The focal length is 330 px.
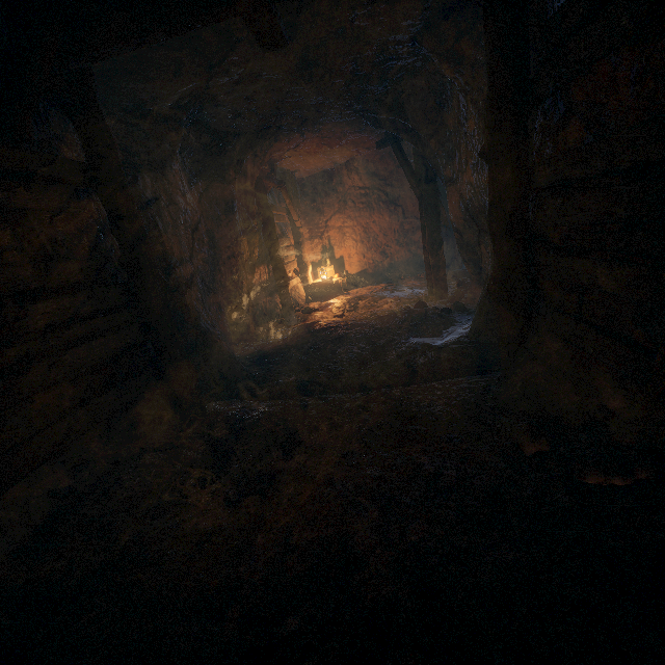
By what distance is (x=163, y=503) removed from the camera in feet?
10.4

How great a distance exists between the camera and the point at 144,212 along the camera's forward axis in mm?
4902

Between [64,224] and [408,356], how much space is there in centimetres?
472

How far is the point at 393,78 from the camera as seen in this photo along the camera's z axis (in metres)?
5.84

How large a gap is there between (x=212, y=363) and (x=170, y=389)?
48.9 inches

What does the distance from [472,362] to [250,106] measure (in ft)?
18.6

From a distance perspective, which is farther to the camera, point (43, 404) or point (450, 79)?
point (450, 79)

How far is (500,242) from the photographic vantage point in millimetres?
3404

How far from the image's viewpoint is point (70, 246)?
11.9 ft

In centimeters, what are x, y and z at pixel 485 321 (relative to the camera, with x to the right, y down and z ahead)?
(227, -16, 493)

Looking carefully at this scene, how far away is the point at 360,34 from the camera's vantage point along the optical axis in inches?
171

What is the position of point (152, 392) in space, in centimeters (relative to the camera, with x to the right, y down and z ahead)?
(-222, 74, 410)

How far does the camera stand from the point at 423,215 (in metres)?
8.28

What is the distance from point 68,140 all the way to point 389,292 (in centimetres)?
833

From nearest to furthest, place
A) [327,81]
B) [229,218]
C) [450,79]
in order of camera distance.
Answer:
[450,79], [327,81], [229,218]

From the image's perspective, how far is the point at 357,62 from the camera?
5.10m

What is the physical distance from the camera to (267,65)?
467 centimetres

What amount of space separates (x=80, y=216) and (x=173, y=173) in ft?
7.42

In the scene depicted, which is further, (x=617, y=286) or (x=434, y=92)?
(x=434, y=92)

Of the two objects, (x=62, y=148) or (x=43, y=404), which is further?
(x=62, y=148)

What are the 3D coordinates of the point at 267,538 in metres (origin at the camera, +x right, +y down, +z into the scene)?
(-0.50, 1.59, 2.57)

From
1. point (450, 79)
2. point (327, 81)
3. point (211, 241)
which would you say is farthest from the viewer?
point (211, 241)

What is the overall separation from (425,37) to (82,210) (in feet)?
16.1
